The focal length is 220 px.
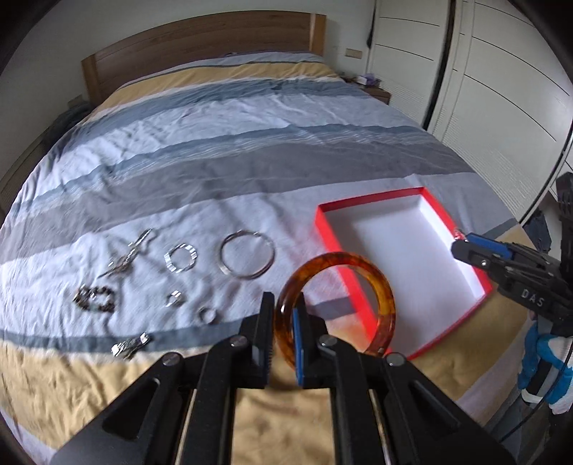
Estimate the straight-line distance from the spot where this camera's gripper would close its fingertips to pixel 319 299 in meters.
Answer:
0.120

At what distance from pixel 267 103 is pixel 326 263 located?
27.78 inches

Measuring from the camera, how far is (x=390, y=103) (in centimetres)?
139.9

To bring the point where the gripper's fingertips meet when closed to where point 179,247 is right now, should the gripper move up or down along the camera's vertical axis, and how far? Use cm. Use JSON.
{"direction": "up", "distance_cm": 2.6}

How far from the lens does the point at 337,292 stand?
24.5 centimetres

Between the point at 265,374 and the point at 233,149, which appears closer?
the point at 265,374

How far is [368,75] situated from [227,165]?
1.771 meters

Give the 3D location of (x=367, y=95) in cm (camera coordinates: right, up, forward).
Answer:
(39.7, 68.5, 81.4)

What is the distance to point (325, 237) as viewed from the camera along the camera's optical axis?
10.57 inches

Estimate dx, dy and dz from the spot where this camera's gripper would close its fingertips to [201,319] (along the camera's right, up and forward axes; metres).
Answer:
(-0.087, -0.050, 0.082)

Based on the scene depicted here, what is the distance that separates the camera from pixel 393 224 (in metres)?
0.305

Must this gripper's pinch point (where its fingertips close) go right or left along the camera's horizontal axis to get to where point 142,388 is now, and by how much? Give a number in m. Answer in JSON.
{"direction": "left", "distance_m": 0.047}

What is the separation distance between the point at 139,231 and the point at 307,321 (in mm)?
298

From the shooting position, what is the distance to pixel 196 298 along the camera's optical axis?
0.228 m

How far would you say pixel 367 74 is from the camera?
1383 millimetres

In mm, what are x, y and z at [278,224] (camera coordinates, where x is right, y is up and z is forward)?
(-7, 23, 298)

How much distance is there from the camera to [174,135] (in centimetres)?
48.8

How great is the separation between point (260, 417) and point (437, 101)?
1727 millimetres

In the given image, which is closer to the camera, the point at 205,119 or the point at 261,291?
the point at 261,291

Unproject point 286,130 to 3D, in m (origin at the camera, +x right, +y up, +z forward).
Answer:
(0.007, 0.269, 0.489)

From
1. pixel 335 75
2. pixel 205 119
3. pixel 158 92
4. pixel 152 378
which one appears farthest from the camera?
pixel 335 75

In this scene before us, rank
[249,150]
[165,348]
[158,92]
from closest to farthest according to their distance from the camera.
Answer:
[165,348] → [249,150] → [158,92]

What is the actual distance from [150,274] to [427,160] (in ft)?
2.054

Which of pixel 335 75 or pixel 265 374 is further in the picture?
pixel 335 75

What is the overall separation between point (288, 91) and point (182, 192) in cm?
69.7

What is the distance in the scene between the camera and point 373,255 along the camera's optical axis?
0.272 m

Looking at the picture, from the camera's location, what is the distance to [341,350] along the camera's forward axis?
0.071 metres
